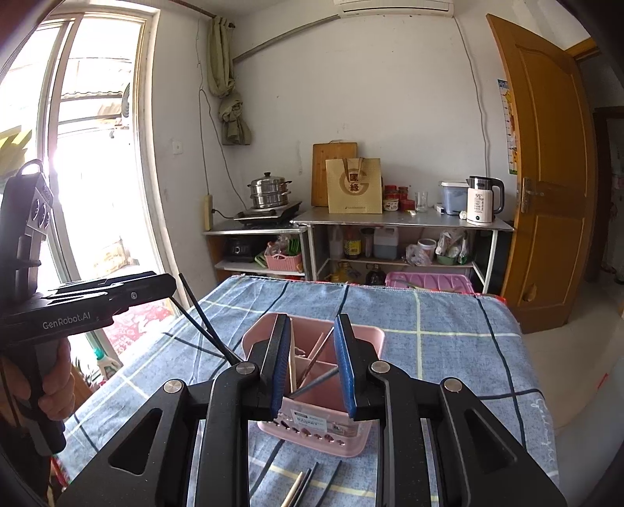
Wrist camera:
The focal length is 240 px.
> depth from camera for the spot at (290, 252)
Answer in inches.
roughly 54.2 in
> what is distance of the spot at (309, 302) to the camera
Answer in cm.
roughly 55.0 cm
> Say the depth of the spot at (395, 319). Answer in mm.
roughly 460 mm
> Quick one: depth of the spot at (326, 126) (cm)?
roughly 143.5 cm
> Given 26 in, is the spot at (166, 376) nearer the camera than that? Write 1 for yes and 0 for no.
1
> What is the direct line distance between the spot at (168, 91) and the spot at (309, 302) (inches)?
roughly 58.2 in
